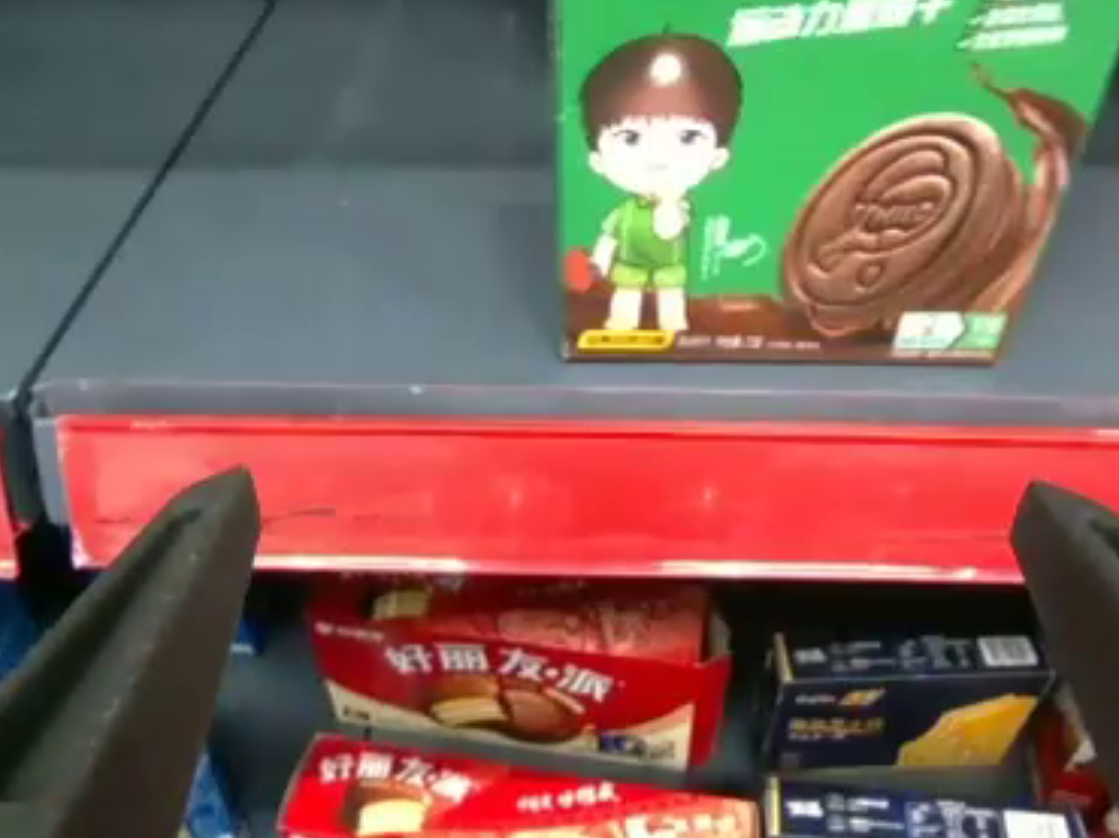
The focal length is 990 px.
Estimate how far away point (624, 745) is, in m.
0.598
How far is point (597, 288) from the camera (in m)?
0.236
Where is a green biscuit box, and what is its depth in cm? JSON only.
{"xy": [824, 140], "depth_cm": 20.7}
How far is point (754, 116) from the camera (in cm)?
20.4
